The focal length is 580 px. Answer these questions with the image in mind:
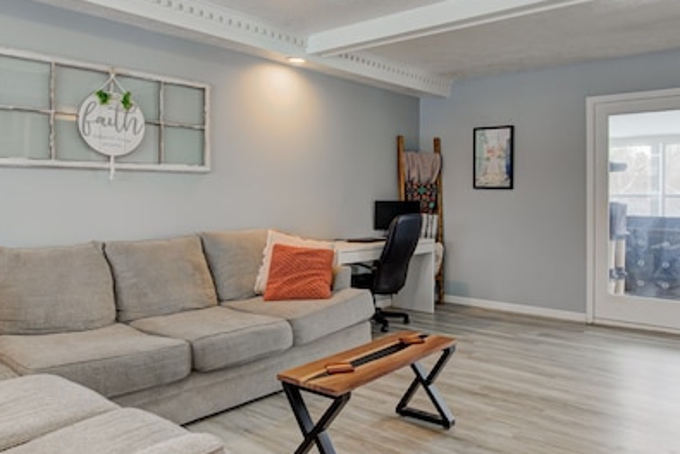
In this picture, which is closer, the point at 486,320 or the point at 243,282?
the point at 243,282

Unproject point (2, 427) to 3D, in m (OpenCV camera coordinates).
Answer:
(-1.04, 0.62, 1.84)

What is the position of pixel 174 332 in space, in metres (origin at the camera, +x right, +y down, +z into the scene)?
(-0.85, 0.54, 3.03)

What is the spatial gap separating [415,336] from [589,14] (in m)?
2.45

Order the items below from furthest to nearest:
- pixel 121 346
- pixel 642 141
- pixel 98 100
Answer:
pixel 642 141
pixel 98 100
pixel 121 346

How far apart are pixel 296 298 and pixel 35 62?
2.09m

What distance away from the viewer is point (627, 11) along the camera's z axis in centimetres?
362

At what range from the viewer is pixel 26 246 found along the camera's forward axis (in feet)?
10.9

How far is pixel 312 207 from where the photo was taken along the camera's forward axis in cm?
505

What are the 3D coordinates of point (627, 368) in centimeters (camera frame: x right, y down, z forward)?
(192, 94, 380)

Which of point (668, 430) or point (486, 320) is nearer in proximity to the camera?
point (668, 430)

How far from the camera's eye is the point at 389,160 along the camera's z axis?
5894 millimetres

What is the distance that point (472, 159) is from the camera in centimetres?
590

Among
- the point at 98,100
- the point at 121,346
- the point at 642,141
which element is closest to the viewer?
the point at 121,346

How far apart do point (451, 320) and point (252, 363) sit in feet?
8.31

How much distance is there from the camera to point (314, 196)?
199 inches

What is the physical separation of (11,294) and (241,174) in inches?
74.6

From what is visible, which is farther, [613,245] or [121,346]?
[613,245]

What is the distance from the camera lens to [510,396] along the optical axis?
10.9ft

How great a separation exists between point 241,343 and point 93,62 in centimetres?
195

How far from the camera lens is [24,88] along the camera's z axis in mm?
3272

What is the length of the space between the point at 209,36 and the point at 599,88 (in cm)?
339

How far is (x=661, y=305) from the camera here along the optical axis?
187 inches
